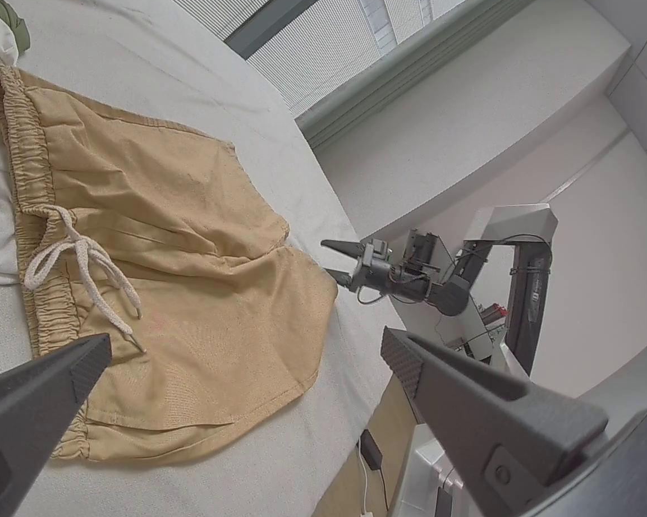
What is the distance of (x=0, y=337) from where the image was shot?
11.6 centimetres

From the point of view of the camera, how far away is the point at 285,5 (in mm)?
1068

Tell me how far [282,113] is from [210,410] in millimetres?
1246

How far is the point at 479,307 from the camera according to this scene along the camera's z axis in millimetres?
2537

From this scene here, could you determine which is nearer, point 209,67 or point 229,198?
point 229,198

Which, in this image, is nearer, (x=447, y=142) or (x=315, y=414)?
(x=315, y=414)

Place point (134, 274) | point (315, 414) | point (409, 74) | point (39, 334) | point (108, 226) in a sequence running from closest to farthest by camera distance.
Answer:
point (39, 334), point (108, 226), point (134, 274), point (315, 414), point (409, 74)

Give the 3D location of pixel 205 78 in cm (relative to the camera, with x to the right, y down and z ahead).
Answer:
(-27.9, -44.6, 58.6)

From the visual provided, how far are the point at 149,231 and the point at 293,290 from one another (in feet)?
0.82

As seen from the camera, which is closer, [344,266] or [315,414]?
[315,414]

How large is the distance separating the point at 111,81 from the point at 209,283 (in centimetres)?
32.1

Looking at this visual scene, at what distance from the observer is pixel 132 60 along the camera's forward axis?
1.117ft

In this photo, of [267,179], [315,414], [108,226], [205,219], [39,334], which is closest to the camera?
[39,334]

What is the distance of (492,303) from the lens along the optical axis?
2.54 meters

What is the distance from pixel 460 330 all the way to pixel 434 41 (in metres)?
2.28

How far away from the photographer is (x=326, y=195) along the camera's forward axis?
1.14 meters

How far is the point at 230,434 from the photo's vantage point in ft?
0.87

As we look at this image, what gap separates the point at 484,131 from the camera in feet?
6.23

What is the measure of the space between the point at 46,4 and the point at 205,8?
1.07m

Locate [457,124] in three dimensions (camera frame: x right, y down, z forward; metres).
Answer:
(1.018, -0.901, 1.947)

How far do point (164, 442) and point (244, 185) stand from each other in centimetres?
43.1

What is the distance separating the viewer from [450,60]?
6.229 feet

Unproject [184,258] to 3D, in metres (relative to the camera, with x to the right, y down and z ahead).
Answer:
(-0.140, 0.004, 0.275)
